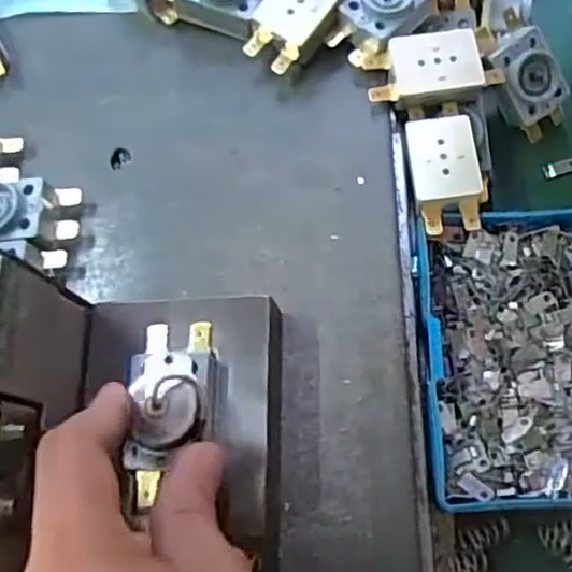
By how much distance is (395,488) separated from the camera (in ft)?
0.84

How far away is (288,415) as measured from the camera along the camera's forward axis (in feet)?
0.88

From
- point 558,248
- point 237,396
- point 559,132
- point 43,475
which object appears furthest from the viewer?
point 559,132

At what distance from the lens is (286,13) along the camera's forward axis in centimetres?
29.6

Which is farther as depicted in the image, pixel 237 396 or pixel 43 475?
pixel 237 396

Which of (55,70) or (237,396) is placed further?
(55,70)

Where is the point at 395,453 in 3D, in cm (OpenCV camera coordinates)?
(4.0, 6.1, 25.9)

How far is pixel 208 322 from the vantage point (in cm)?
25.7

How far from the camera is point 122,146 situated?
31.7cm

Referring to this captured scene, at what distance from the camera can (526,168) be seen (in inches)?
12.46

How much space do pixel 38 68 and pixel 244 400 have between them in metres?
0.20

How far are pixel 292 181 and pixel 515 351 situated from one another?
116 mm

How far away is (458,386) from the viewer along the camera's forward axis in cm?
28.1

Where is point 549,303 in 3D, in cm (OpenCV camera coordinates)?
(10.8, 0.7, 28.2)

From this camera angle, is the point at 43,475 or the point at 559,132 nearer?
the point at 43,475

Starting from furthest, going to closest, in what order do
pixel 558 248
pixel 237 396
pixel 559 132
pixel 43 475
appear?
pixel 559 132, pixel 558 248, pixel 237 396, pixel 43 475

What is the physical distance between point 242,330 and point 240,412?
0.03 meters

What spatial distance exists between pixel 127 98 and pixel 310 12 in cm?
9.4

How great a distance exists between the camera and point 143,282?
0.965 feet

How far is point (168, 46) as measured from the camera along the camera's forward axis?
1.079ft

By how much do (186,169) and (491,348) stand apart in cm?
15.0

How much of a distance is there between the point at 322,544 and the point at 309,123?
16.9cm

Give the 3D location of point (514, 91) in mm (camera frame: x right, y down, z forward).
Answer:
(101, -86, 299)
